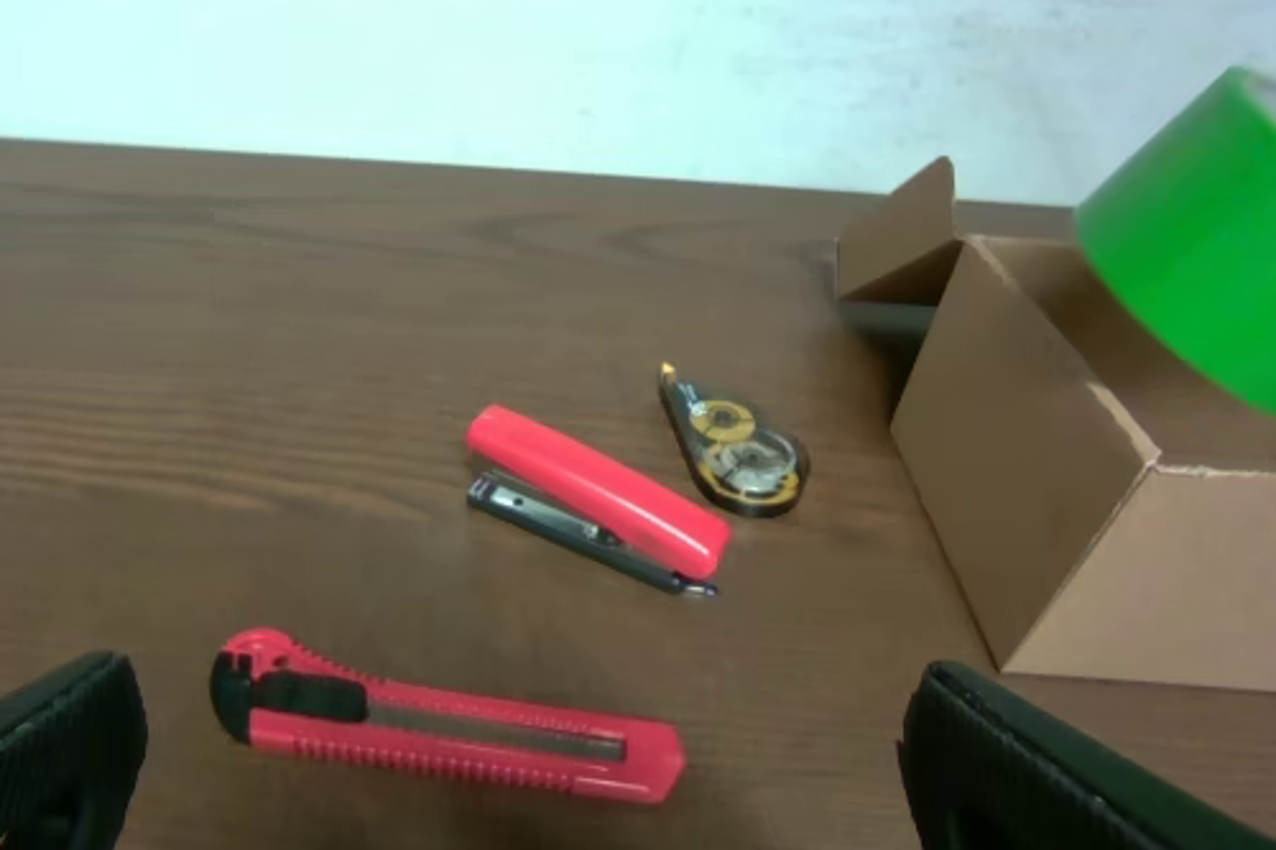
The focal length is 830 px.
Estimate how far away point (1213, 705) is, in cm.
27.8
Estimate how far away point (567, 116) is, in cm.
57.2
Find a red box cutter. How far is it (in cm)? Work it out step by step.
Position in the image: (299, 705)
Edge pixels: (214, 677), (670, 786)
Size in the image = sqrt((670 - 214)^2 + (786 - 677)^2) = 469 px
Real size ≈ 14.0 cm
Distance = focal length * real size / size in the image = 830 * 14.0 / 469 = 24.8 cm
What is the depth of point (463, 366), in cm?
40.6
